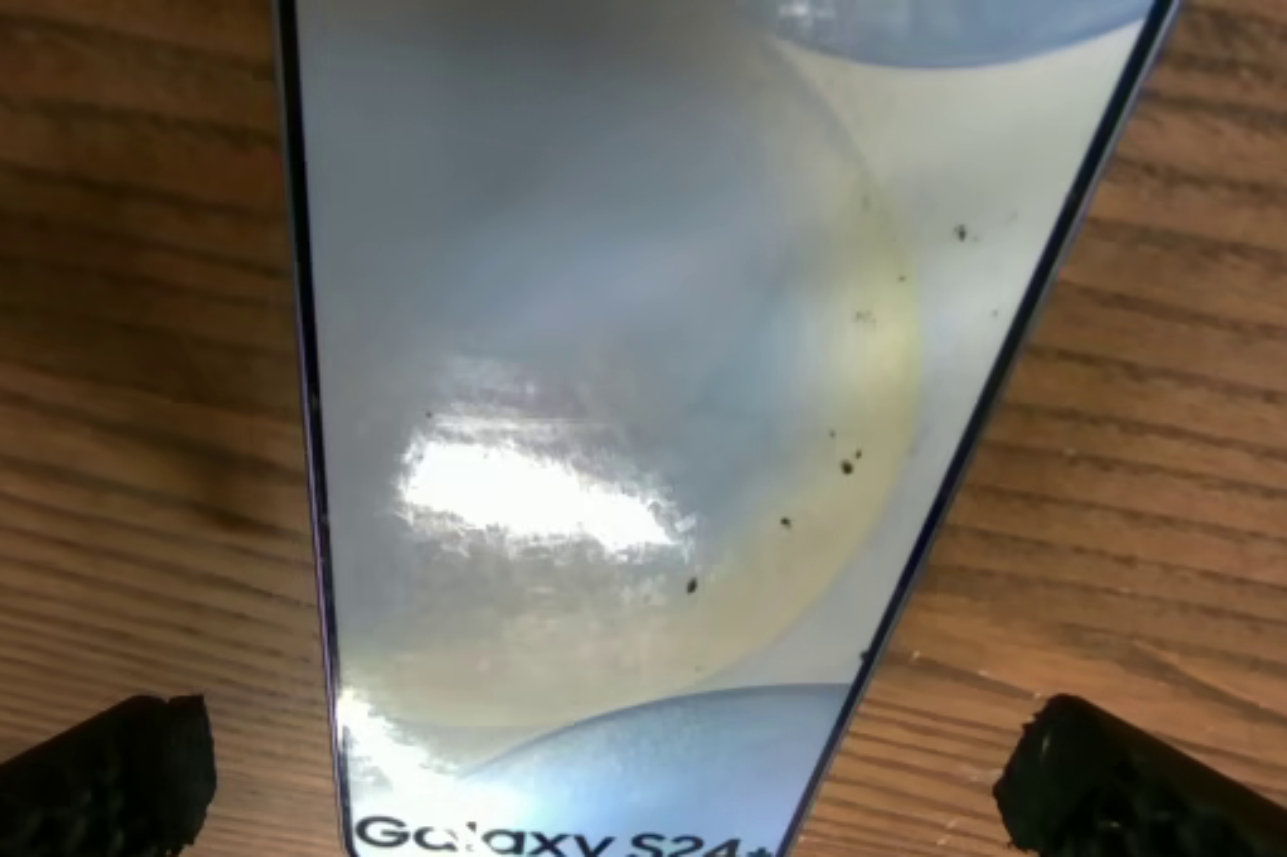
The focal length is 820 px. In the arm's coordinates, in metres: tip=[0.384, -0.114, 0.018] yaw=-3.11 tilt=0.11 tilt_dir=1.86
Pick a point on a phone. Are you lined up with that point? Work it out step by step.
Phone: pixel (688, 218)
Going straight down, the gripper lands at: (566, 639)
Error right in the image ≈ 0.012 m
Error up in the image ≈ 0.057 m
Image right, in the arm's axes = (cos(yaw), sin(yaw)) = (cos(-3.11), sin(-3.11)) = (-1.000, -0.032)
Image up, in the arm's axes = (-sin(yaw), cos(yaw)) = (0.032, -1.000)
Move = error right * image right + error up * image up = 0.012 * (-1.000, -0.032) + 0.057 * (0.032, -1.000) = (-0.010, -0.057) m
Goal = tip + move = (0.384, -0.114) + (-0.010, -0.057) = (0.374, -0.171) m
Length of the move = sqrt((-0.010)^2 + (-0.057)^2) = 0.058 m
Lined up (within 0.02 m)? 0.058 >= 0.02, so no
